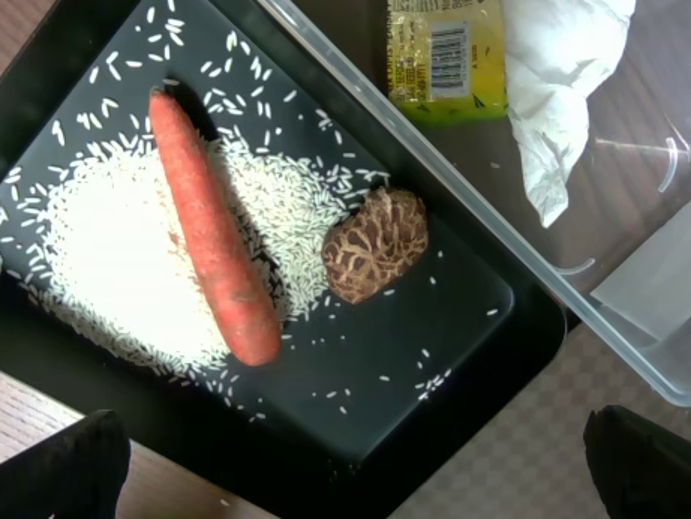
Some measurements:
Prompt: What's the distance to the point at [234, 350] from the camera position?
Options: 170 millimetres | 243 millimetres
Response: 243 millimetres

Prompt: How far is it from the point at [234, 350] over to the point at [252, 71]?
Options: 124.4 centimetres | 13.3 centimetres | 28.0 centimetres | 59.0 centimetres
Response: 13.3 centimetres

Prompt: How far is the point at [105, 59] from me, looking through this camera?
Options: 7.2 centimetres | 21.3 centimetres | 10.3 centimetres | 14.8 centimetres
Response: 21.3 centimetres

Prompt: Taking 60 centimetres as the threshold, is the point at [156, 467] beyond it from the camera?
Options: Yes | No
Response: No

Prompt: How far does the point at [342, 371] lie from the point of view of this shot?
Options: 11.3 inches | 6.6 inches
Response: 11.3 inches

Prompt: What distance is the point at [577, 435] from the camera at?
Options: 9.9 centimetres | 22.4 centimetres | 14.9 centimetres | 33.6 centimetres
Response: 33.6 centimetres

